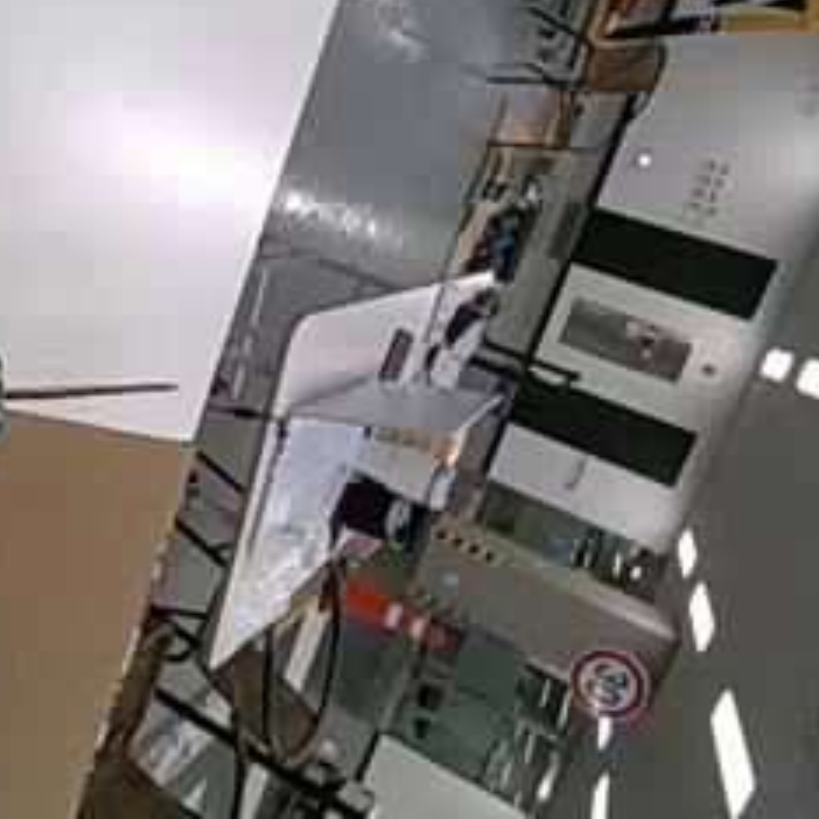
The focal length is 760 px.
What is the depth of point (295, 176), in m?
2.442
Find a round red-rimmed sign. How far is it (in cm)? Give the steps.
Location: (610, 677)
Edges: (572, 684), (649, 684)
Apparent size = 649 - 572 = 77 px
Real size ~ 43.1 cm
Distance from the camera = focal length * real size / apparent size = 760 * 43.1 / 77 = 425.4 cm
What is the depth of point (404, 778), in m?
10.167
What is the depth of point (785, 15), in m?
4.876
